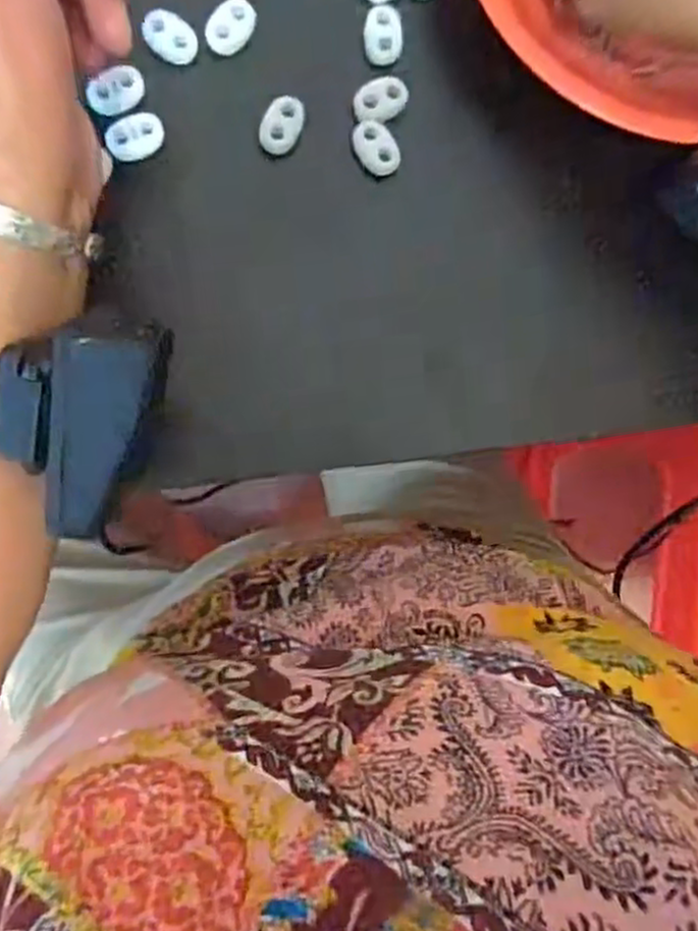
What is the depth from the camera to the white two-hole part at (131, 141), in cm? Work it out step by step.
Opposite edges: (104, 136), (165, 136)
Real size parallel to the image plane ≈ 2.4 cm
Apparent size = 165 − 104 = 61 px
Focal length ≈ 750 px
Distance = focal length × real size / apparent size = 750 × 2.4 / 61 = 29.5 cm
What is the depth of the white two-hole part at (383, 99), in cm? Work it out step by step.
Opposite edges: (352, 99), (408, 99)
Real size parallel to the image plane ≈ 2.3 cm
Apparent size = 408 − 352 = 56 px
Distance = focal length × real size / apparent size = 750 × 2.3 / 56 = 30.8 cm
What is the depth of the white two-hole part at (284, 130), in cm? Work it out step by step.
Opposite edges: (281, 96), (281, 158)
Real size parallel to the image plane ≈ 2.5 cm
Apparent size = 158 − 96 = 62 px
Distance = focal length × real size / apparent size = 750 × 2.5 / 62 = 30.2 cm
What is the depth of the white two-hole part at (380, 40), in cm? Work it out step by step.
Opposite edges: (383, 4), (383, 68)
Real size parallel to the image plane ≈ 2.6 cm
Apparent size = 68 − 4 = 64 px
Distance = focal length × real size / apparent size = 750 × 2.6 / 64 = 30.5 cm
